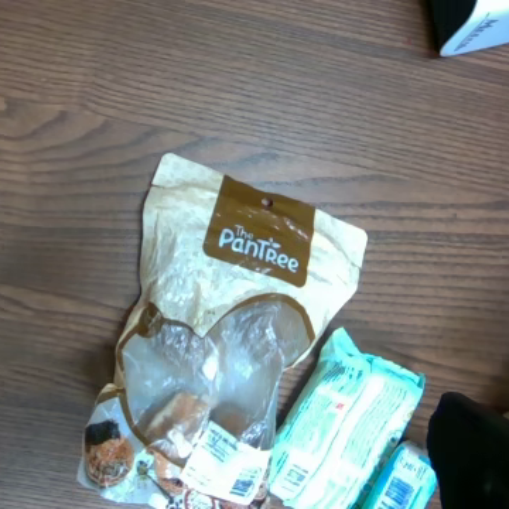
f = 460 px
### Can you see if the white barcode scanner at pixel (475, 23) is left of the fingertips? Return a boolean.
false

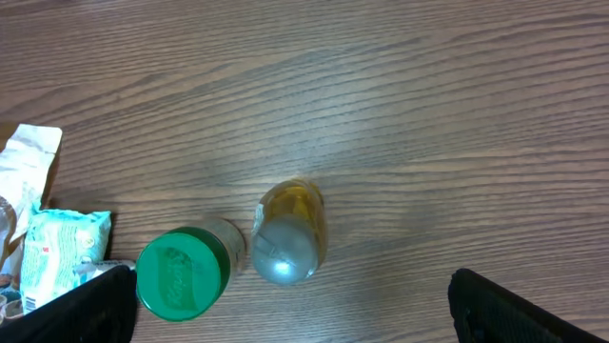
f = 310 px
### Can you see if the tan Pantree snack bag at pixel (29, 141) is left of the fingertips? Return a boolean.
true

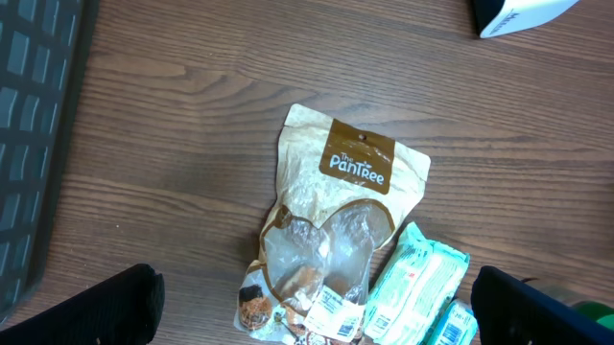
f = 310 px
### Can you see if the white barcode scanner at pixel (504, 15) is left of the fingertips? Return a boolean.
false

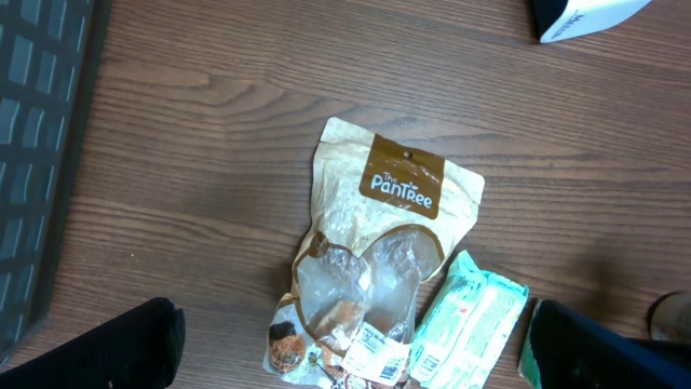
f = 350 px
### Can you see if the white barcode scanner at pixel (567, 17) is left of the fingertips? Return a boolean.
false

